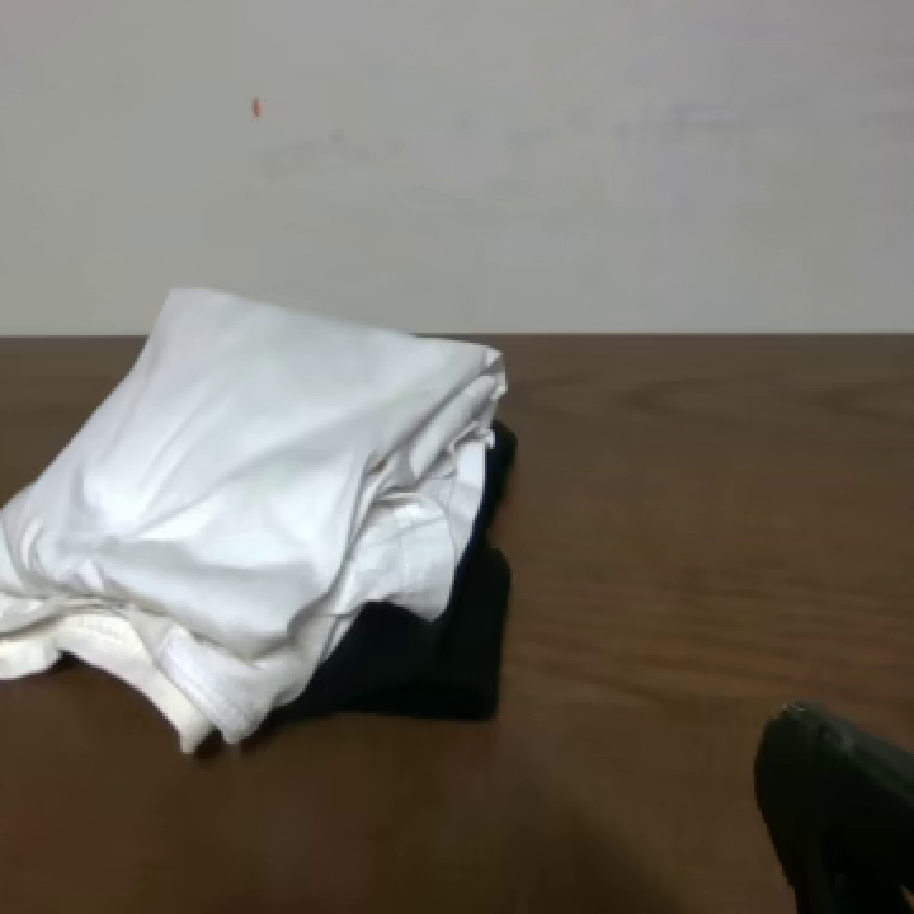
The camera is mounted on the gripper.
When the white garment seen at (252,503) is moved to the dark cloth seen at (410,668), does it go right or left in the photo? Right
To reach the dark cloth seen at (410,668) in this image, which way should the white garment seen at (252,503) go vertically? Down
